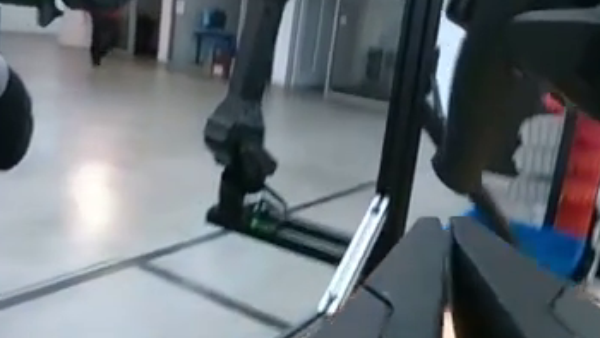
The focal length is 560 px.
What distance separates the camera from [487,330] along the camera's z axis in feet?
0.25

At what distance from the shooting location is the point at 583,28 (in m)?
0.20

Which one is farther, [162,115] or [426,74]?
[162,115]

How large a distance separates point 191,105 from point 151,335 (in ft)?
12.28

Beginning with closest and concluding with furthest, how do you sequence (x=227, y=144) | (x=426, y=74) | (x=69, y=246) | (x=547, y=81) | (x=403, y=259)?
1. (x=403, y=259)
2. (x=547, y=81)
3. (x=426, y=74)
4. (x=227, y=144)
5. (x=69, y=246)

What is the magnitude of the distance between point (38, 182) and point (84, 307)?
64.98 inches

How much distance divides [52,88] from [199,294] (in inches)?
162.17

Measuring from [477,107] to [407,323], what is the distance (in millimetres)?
173

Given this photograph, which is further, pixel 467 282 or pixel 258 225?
pixel 258 225

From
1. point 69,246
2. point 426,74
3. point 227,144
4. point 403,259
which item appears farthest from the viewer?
point 69,246

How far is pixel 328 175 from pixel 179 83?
2.64 m

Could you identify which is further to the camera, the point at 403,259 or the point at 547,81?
the point at 547,81

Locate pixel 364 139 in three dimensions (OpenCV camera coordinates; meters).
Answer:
(0.603, -0.271, 5.067)

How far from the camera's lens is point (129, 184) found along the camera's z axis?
12.467 feet

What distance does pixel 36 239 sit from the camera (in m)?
2.81

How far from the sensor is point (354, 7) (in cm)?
519.1

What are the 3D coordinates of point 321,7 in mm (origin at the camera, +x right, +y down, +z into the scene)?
(218, -1562, 5325)

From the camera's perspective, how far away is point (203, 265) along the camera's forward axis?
2.72m

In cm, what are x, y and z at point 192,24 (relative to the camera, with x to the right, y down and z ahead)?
(-102.1, -141.3, 556.4)

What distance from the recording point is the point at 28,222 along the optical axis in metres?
3.01

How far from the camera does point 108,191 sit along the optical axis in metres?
3.63

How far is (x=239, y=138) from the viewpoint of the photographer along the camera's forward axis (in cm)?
77.2

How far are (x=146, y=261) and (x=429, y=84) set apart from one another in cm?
229.7
